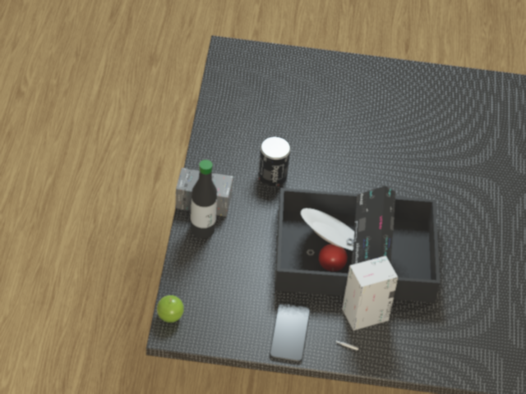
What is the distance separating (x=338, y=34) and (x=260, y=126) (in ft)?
5.531

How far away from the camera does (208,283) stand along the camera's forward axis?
132.21 inches

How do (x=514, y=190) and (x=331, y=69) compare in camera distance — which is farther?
(x=331, y=69)

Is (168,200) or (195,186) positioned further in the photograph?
(168,200)

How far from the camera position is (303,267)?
340.6 cm

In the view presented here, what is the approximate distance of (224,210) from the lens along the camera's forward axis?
3.483 metres

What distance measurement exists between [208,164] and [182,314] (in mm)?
352

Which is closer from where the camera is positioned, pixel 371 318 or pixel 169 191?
pixel 371 318

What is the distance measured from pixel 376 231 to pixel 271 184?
36.6 cm

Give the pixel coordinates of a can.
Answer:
(274, 162)

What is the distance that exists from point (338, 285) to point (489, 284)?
0.375m

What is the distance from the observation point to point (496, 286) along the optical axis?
3.408m

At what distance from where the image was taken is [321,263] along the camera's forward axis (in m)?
3.376

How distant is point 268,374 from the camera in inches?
168.55

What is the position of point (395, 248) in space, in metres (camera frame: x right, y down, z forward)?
(0.323, 0.125, 3.464)

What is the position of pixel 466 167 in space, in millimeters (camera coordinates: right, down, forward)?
(523, -75, 3663)

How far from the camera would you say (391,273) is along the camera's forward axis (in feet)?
10.508

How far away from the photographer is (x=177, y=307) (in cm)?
324.3
